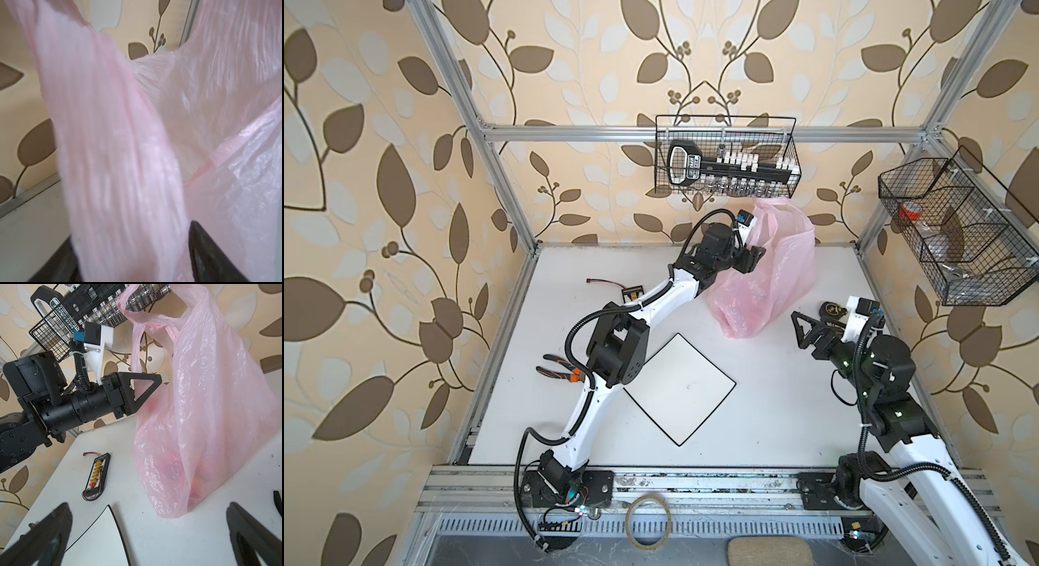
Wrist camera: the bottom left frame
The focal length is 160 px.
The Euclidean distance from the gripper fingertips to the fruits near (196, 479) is 22.3 centimeters.
